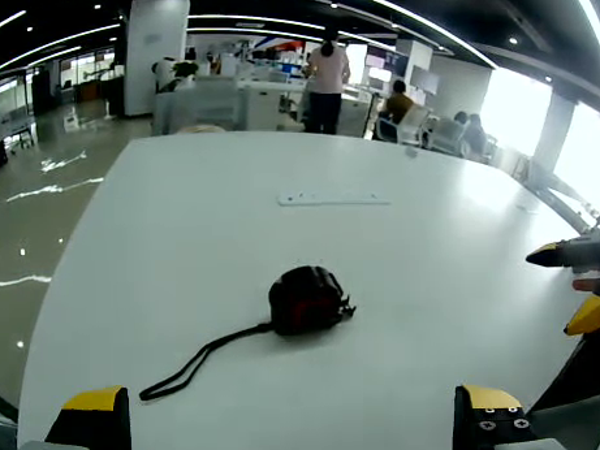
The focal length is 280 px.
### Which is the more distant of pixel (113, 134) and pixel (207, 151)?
pixel (113, 134)

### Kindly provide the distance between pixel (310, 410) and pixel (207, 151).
~0.79 metres

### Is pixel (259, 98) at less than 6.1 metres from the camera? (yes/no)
yes

